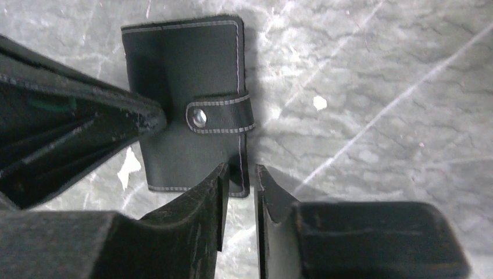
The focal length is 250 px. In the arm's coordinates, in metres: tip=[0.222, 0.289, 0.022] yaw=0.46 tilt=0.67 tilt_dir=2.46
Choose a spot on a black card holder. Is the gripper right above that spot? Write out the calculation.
Black card holder: at (185, 53)
Going straight down, the gripper lands at: (241, 170)
Error right in the image ≈ -0.031 m
Error up in the image ≈ 0.066 m
Image right, in the arm's axes = (cos(yaw), sin(yaw)) = (cos(0.46), sin(0.46)) = (0.896, 0.444)
Image up, in the arm's axes = (-sin(yaw), cos(yaw)) = (-0.444, 0.896)
Move = error right × image right + error up × image up = -0.031 × (0.896, 0.444) + 0.066 × (-0.444, 0.896) = (-0.057, 0.045) m
Goal = tip + move = (0.222, 0.289) + (-0.057, 0.045) = (0.165, 0.334) m
Length of the move = √((-0.057)² + 0.045²) = 0.073 m
Lined up (within 0.02 m)? 0.073 ≥ 0.02, so no
